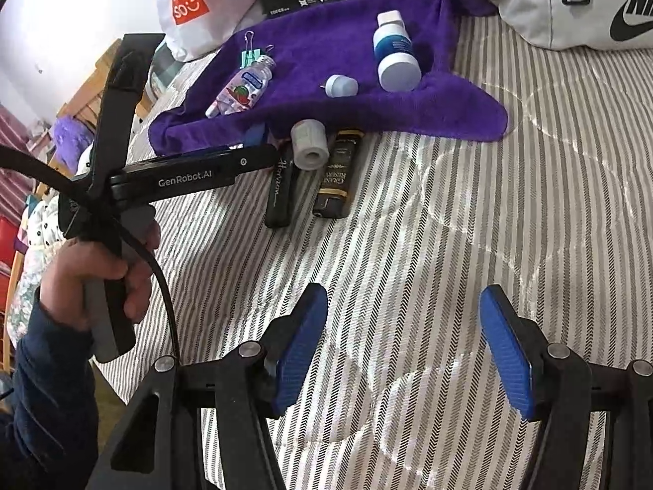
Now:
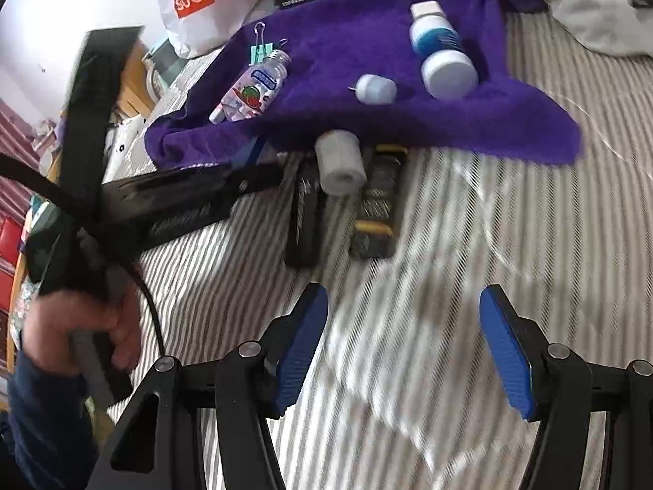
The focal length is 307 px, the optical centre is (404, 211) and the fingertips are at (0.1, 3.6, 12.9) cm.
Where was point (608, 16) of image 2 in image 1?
[544, 15]
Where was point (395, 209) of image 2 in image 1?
[350, 178]
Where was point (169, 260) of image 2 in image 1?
[170, 231]
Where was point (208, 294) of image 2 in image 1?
[201, 255]
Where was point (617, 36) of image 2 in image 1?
[555, 32]
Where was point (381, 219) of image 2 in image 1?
[339, 186]
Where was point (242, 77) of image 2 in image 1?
[234, 79]
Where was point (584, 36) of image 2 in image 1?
[527, 33]
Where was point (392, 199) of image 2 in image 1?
[348, 171]
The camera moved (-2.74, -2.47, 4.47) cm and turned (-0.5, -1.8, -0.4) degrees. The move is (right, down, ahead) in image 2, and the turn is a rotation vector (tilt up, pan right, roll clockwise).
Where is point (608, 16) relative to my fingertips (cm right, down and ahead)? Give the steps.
Same point in image 1: (544, 15)
Lens distortion: too large to triangulate
Depth by eye ~ 17.1 cm
Right of the camera ~ 16.7 cm
Down from the camera ~ -15.9 cm
Offset = (right, down, depth) - fingertips = (16.7, -15.9, 17.1) - (0.1, 3.6, 12.9) = (16.6, -19.5, 4.2) cm
Is that point where the fingertips would close? no
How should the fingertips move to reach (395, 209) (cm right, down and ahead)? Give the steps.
Same point in image 1: (350, 178)
Lens distortion: small
With the camera's turn undone = (350, 178) rotated by (0.5, 1.8, 0.4) degrees = (360, 175)
Parallax in x = 360 - 395 = -35 px
Pixels from centre = 360 - 404 = -44 px
Depth = (focal length * move right - pixels from centre * move ahead) / parallax = (307 * (-2.74) - (-44) * 4.47) / (-35) = (-841.18 - (-196.68)) / (-35) = -644.5 / (-35) = 18.4 cm
Right of the camera = (x - centre x) * depth / focal length = (395 - 404) * 18.4 / 307 = -0.5 cm
Down from the camera = (y - centre y) * depth / focal length = (209 - 211) * 18.4 / 307 = -0.1 cm
Offset = (right, down, depth) - fingertips = (-0.5, -0.1, 18.4) - (0.1, 3.6, 12.9) = (-0.6, -3.7, 5.5) cm
Is that point where the fingertips would close? no
